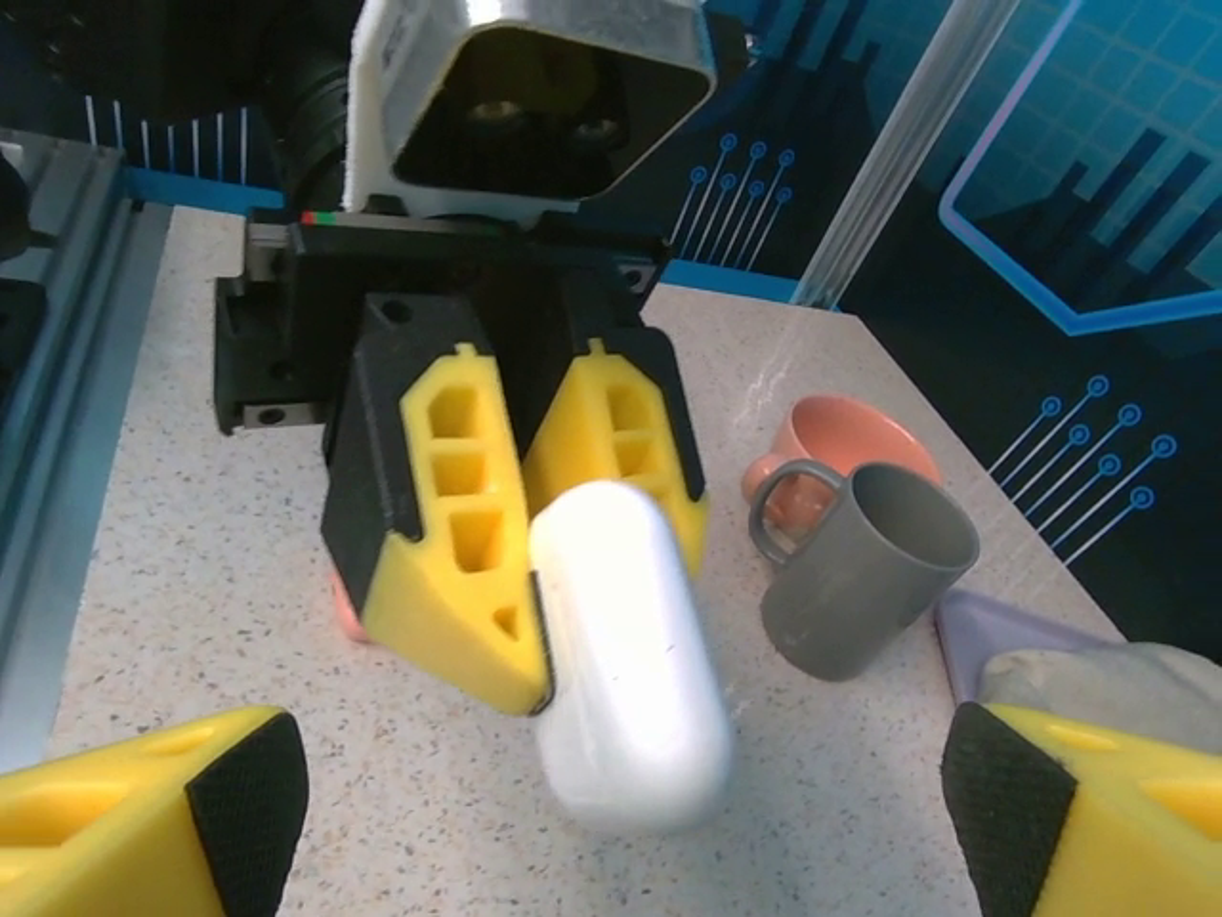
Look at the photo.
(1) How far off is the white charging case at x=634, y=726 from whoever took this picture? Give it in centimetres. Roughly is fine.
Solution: 11
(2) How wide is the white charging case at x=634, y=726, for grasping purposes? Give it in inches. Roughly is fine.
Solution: 1
